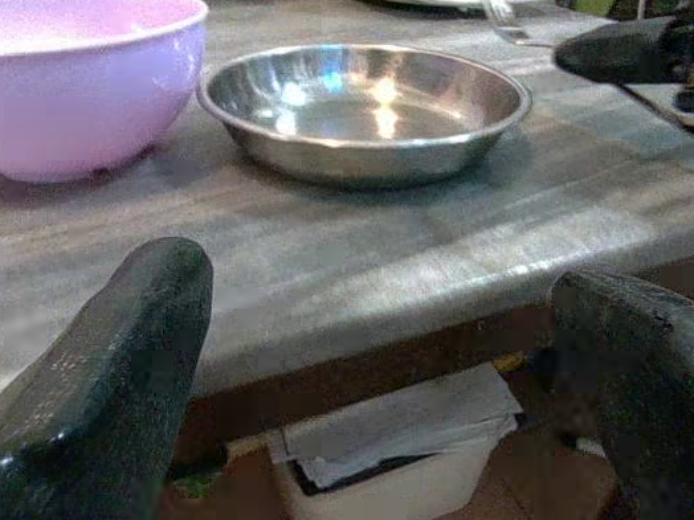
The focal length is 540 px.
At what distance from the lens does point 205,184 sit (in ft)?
0.744

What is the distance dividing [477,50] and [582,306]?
380 mm

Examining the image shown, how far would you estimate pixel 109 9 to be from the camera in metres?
0.271

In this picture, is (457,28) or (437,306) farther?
(457,28)

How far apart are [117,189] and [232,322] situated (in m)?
0.099

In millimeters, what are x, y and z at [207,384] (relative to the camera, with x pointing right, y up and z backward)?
(-40, -35, -154)

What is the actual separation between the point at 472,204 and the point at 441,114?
0.086 meters

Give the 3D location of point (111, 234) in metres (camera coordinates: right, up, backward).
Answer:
(-0.085, 0.009, -0.194)

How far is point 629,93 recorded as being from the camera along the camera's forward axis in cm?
31.1

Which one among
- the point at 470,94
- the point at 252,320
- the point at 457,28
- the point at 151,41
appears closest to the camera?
the point at 252,320

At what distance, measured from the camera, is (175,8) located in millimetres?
257

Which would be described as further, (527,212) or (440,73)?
(440,73)

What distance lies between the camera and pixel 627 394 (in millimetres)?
79

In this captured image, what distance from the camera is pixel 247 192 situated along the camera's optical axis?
0.221 metres

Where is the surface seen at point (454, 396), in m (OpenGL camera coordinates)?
(0.145, -0.183, -0.729)

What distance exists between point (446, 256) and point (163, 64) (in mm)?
130

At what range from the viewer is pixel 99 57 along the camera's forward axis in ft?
0.596

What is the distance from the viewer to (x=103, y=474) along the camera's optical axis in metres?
0.062

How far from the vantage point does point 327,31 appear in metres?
0.475

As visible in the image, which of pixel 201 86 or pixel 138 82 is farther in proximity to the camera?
pixel 201 86

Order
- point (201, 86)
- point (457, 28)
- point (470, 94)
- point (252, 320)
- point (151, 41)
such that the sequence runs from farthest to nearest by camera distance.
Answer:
point (457, 28)
point (470, 94)
point (201, 86)
point (151, 41)
point (252, 320)

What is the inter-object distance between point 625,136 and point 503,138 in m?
0.067

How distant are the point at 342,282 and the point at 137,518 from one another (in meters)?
0.111
